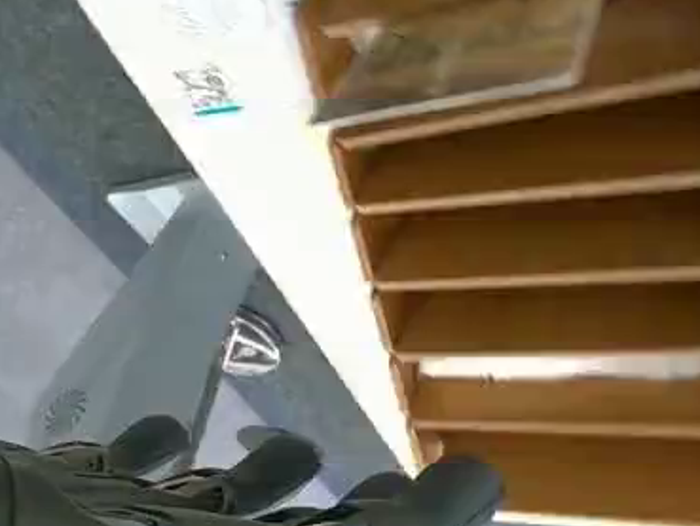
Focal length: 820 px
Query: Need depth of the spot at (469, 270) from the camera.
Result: 0.25 m
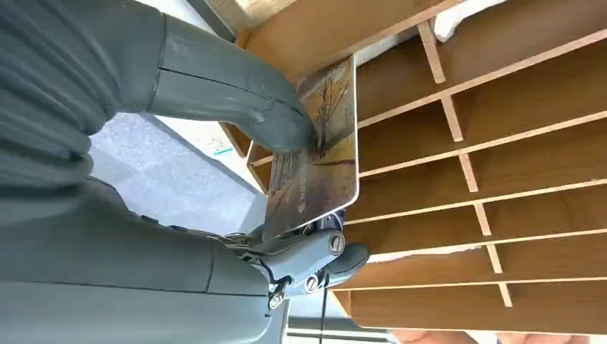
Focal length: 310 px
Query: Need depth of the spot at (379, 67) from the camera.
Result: 0.15 m
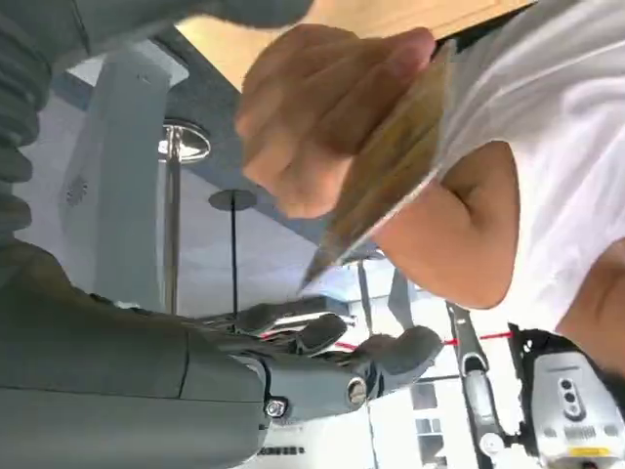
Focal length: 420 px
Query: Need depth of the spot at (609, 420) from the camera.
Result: 1.40 m
